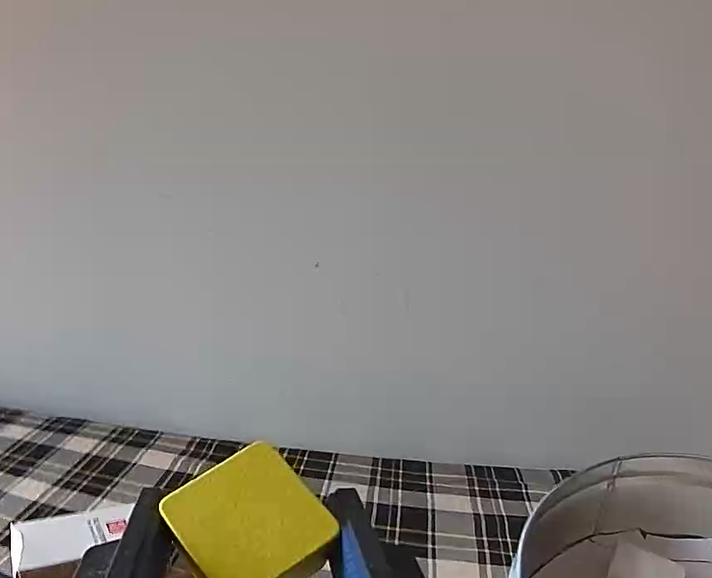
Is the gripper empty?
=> No, it's holding something.
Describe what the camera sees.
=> A dark gripper holds a yellow block with rounded corners above a plaid cloth. A white box is at the lower left, and a round, open container with pale pieces inside is at the lower right. A plain, light grey wall fills most of the view behind them.
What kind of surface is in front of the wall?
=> It is a surface covered with black, white and tan plaid cloth.
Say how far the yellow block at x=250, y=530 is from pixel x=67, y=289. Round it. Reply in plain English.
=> Best guess: 36 centimetres.
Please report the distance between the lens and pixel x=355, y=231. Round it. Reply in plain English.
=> That's 36 centimetres.
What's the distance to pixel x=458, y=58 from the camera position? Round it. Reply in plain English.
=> It's about 33 centimetres away.
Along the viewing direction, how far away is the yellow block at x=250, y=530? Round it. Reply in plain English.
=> That's 9 centimetres.
